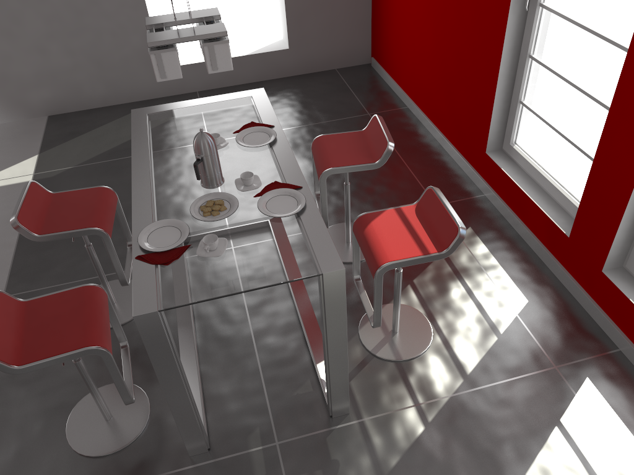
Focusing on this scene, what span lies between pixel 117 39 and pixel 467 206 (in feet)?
11.9

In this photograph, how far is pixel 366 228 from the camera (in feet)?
8.86

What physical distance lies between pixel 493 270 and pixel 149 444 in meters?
2.23

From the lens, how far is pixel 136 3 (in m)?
5.05

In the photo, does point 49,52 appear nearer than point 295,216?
No

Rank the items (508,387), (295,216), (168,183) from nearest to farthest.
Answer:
(295,216)
(168,183)
(508,387)

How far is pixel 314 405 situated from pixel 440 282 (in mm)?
1145

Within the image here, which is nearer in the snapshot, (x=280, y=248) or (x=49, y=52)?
(x=280, y=248)

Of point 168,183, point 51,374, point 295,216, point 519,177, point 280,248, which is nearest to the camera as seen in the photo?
point 280,248

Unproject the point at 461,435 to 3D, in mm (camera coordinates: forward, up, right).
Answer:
(2623, -948, 691)

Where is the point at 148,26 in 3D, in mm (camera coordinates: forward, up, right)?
(2185, 839, -669)

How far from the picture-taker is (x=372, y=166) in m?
3.14

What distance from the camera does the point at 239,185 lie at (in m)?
2.55

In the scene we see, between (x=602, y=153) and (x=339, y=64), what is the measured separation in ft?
12.0

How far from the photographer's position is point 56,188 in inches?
176

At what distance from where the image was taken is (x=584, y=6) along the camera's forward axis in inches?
113

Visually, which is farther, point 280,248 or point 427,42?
point 427,42

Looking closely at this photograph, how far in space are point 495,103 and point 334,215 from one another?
1.34m

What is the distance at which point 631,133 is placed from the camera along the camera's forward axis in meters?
2.58

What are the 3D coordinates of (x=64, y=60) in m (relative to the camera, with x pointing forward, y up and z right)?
(5.20, 1.67, -2.39)

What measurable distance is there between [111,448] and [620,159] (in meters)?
2.85

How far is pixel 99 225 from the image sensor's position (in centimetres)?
285

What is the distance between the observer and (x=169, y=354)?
2.15 metres
